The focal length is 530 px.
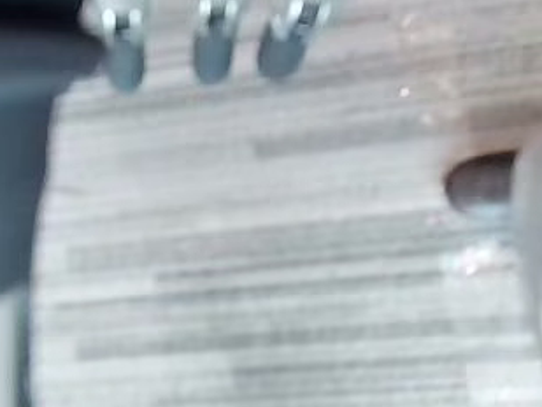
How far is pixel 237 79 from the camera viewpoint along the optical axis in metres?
0.601

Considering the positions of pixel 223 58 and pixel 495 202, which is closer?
pixel 223 58

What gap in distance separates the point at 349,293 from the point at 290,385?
108mm

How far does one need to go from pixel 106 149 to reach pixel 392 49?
0.331 metres

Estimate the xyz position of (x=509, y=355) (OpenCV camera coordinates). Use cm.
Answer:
(21.2, 13.8, 56.1)

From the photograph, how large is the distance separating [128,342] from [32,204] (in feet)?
1.686

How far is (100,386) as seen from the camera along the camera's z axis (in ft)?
1.803

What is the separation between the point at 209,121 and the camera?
594 millimetres

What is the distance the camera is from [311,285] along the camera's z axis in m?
0.572

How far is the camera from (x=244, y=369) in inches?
21.92

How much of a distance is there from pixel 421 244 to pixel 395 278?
43mm

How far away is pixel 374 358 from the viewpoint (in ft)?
1.840

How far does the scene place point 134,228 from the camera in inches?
22.65

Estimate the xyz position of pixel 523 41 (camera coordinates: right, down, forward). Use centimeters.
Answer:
(25.1, -16.8, 61.0)

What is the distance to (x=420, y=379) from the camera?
557 mm

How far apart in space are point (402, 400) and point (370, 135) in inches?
10.25

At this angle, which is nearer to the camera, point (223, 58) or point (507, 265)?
point (223, 58)

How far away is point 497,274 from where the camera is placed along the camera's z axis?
1.898ft

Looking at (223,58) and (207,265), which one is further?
(207,265)

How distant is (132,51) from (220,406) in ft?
1.511

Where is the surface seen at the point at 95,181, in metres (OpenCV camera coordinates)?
(-0.198, -0.025, 0.581)
